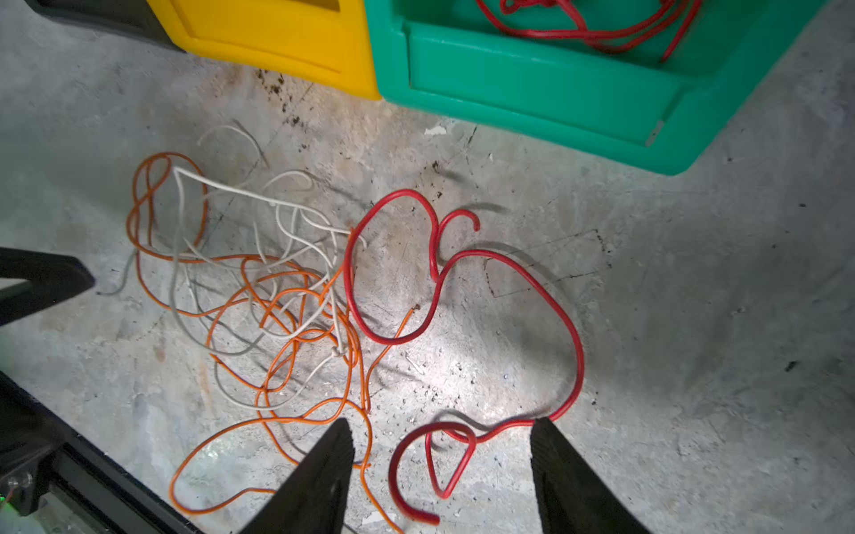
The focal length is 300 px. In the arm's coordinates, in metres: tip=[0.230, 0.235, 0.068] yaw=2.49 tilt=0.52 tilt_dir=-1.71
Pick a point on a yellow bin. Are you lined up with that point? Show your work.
Yellow bin: at (301, 38)
Where the gripper would land: (468, 364)
Gap right in the picture ≈ -0.065 m
Gap up in the picture ≈ 0.139 m
Picture right, in the arm's axes = (cos(yaw), sin(yaw)) = (cos(2.49), sin(2.49)) = (-0.795, 0.606)
Picture up, in the arm's axes = (-sin(yaw), cos(yaw)) = (-0.606, -0.795)
Move = gap right * picture right + gap up * picture up = -0.065 * (-0.795, 0.606) + 0.139 * (-0.606, -0.795) = (-0.033, -0.150) m
Goal = tip + move = (0.230, 0.235) + (-0.033, -0.150) = (0.197, 0.085) m
Distance to move = sqrt((-0.033)^2 + (-0.150)^2) = 0.154 m
Lined up (within 0.02 m)? 0.154 >= 0.02, so no
